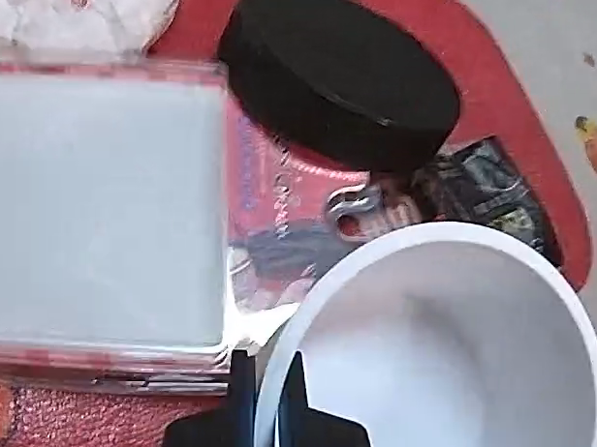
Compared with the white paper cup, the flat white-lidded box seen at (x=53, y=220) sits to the left in the photo.
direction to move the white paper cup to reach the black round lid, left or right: left
